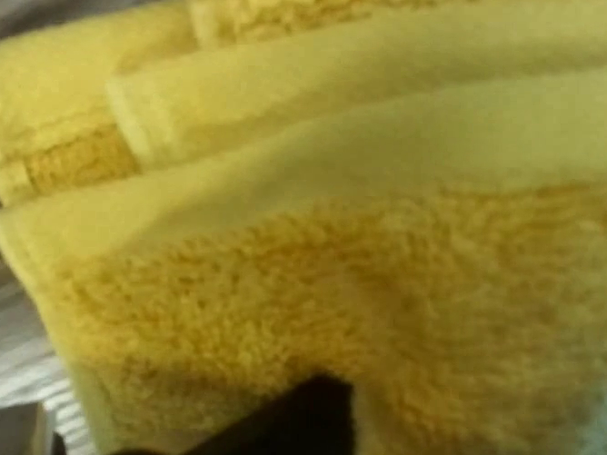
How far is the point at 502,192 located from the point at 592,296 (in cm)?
2.8

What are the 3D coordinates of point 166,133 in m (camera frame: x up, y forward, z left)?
(0.017, 0.128, 0.025)

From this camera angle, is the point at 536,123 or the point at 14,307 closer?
the point at 536,123

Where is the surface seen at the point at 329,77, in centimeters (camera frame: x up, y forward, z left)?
(2.7, 12.3, -0.5)

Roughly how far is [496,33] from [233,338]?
7.6 centimetres

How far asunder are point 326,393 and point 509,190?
5.2cm

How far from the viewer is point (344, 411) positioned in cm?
12.9

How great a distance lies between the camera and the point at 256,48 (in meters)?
0.123

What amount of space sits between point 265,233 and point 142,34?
4.2 centimetres

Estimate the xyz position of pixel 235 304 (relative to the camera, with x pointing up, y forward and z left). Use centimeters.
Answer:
(-1.5, 13.2, 1.3)

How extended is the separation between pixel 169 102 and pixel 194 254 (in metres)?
0.028

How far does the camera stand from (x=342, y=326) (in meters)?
0.132

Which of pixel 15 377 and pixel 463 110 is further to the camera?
pixel 15 377

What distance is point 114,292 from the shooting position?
0.434ft

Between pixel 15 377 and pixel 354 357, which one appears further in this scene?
pixel 15 377

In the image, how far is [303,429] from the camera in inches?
4.69

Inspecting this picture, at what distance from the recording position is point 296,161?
0.411 feet

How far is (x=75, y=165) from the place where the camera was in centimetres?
13.3

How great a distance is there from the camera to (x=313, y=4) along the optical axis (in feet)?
0.397

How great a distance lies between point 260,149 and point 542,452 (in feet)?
0.279

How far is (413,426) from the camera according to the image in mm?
133
